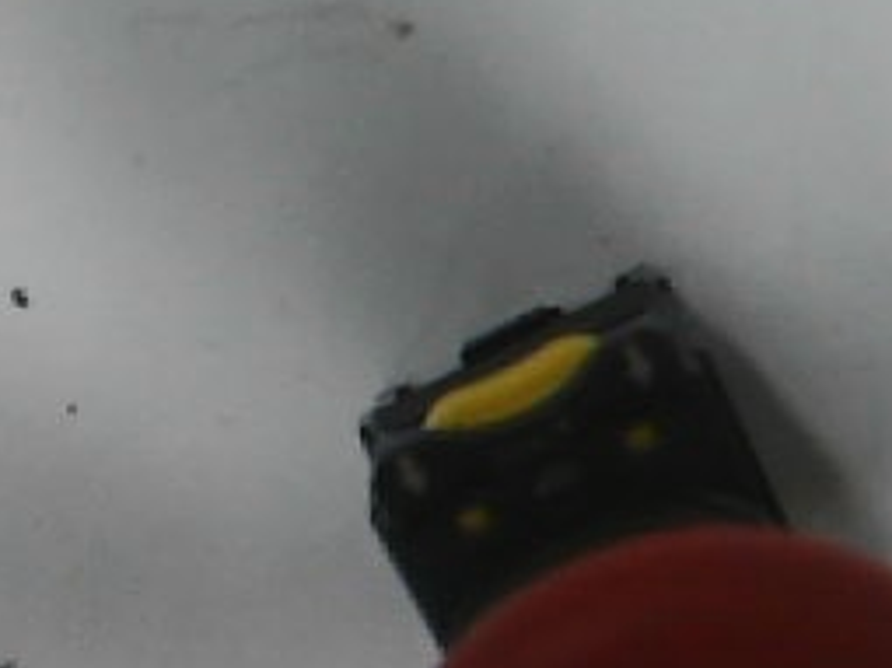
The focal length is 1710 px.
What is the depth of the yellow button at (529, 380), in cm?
12.4
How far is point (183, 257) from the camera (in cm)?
15.7
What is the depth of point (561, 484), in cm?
12.5
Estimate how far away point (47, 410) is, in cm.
16.0
